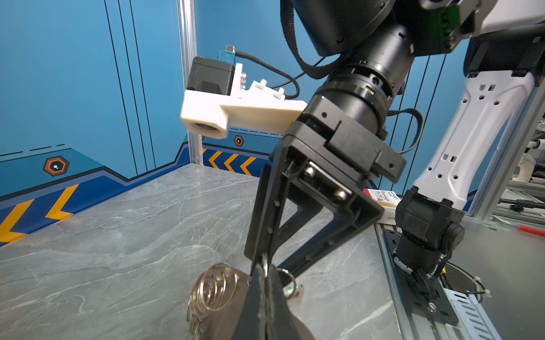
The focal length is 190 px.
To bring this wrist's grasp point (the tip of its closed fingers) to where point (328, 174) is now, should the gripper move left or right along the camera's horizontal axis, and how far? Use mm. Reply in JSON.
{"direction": "right", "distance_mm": 33}

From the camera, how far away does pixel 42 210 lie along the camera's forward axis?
1.467 feet

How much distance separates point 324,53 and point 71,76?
615mm

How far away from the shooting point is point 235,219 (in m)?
0.490

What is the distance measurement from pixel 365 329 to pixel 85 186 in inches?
27.65

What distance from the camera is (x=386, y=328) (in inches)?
10.90

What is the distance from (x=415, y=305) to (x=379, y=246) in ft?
0.438

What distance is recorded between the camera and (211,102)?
0.129 metres

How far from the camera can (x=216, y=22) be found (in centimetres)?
69.8

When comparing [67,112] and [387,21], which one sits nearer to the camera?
[387,21]

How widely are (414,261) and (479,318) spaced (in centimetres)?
10.1

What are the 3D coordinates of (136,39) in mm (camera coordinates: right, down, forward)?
(-398, -364, 584)

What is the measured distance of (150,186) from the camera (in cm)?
62.5

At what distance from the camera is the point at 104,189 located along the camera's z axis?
0.565 m

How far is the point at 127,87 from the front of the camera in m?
0.582

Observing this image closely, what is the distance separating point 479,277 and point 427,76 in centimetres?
47.6

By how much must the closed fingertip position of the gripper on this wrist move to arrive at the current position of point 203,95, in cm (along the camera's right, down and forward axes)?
(-4.3, -9.6, 3.4)

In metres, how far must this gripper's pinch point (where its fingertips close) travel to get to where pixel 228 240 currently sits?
0.350

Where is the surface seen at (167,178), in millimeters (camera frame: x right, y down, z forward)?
(-356, 39, 684)

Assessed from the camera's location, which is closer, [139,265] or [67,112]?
[139,265]

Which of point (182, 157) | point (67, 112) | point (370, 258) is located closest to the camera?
point (370, 258)

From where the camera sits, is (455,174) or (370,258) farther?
(370,258)

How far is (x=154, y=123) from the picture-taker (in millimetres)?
685

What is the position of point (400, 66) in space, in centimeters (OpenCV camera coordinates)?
(10.1, -7.1, 14.4)

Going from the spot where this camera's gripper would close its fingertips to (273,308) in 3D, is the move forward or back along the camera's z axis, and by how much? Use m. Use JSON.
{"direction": "back", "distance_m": 0.027}

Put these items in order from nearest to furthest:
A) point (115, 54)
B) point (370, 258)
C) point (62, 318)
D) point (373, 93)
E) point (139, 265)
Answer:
point (373, 93), point (62, 318), point (139, 265), point (370, 258), point (115, 54)

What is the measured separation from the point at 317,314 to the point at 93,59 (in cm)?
73.6
